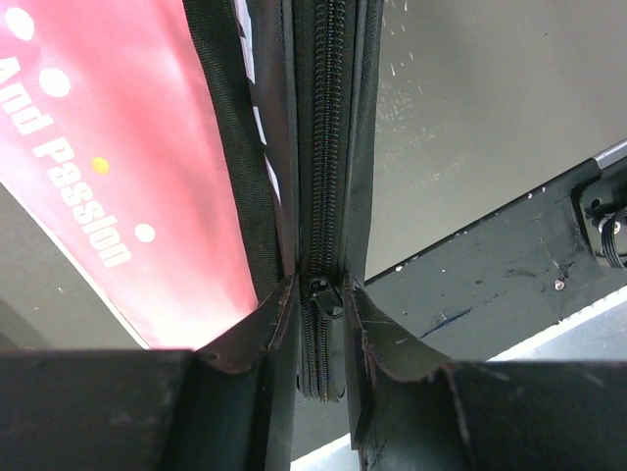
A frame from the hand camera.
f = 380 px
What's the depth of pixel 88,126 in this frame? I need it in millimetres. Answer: 178 millimetres
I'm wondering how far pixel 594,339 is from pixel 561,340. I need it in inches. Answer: 1.2 inches
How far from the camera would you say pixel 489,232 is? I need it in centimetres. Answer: 26.6 centimetres
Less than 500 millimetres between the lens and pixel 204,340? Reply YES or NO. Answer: YES
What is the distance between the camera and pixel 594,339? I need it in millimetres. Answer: 317 millimetres
